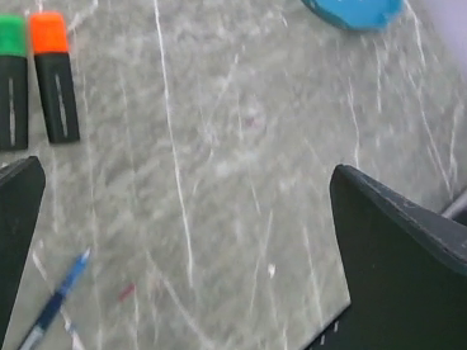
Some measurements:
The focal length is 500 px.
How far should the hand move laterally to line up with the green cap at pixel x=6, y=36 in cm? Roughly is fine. I'd say 15 centimetres left.
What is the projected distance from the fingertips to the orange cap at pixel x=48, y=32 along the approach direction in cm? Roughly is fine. 22 centimetres.
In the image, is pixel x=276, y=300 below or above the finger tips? In the image, pixel x=276, y=300 is below the finger tips.
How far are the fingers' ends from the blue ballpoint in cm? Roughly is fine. Around 25 centimetres, I'd say.
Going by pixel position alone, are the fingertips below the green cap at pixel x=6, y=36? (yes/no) Yes.
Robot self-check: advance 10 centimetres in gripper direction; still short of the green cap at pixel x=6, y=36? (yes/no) yes
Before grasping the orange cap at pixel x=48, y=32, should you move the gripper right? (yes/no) no
